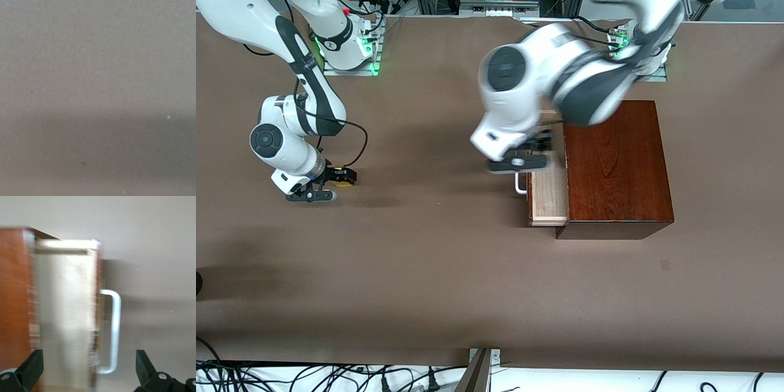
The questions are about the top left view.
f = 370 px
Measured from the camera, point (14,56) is 16 centimetres away.
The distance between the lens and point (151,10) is 16 centimetres.
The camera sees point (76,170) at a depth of 17 centimetres.
